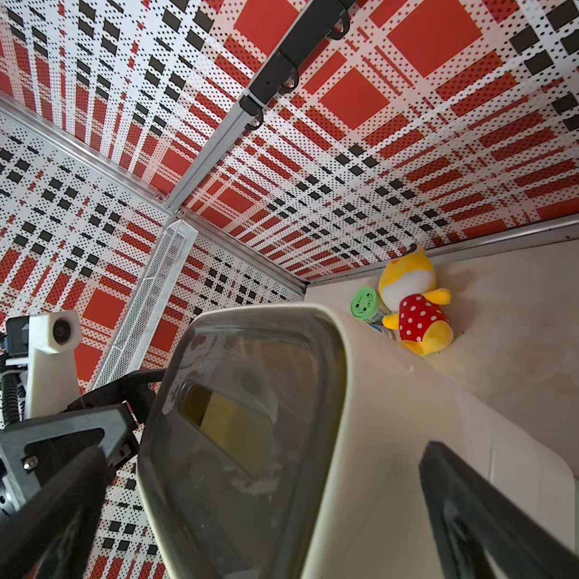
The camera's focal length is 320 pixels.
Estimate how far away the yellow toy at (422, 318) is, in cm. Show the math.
Physical size ≈ 16.7 cm
Edge pixels: (389, 263), (441, 349)
Size in the image = √((441 − 389)² + (349 − 263)²) = 100 px
Distance = focal length × physical size ÷ size in the image = 320 × 16.7 ÷ 100 = 53.4 cm
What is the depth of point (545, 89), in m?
0.372
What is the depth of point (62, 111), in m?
0.660
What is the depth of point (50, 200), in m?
0.720
